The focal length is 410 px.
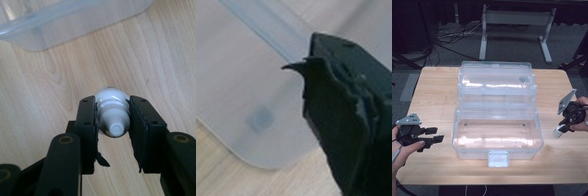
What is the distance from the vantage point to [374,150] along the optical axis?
86 millimetres

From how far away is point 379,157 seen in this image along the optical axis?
0.087 metres

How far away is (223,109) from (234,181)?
0.135 feet

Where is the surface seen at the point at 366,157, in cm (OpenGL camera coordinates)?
(1.4, -1.2, -8.7)

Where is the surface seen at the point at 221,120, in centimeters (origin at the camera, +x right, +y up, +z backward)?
(-4.1, -1.3, -22.4)

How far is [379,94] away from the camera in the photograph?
8.7 cm

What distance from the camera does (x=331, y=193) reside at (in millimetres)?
237

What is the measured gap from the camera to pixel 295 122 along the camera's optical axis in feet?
0.808

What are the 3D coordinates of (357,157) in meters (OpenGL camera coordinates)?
(0.012, -0.012, -0.089)

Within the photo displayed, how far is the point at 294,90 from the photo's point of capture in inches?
10.08

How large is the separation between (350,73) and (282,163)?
0.142m

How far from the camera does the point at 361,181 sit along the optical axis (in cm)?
9.0

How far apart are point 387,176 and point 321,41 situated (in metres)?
0.037

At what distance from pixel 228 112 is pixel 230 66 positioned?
0.031 meters

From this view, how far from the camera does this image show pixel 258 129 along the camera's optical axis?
0.232m

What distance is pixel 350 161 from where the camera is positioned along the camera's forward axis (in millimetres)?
91
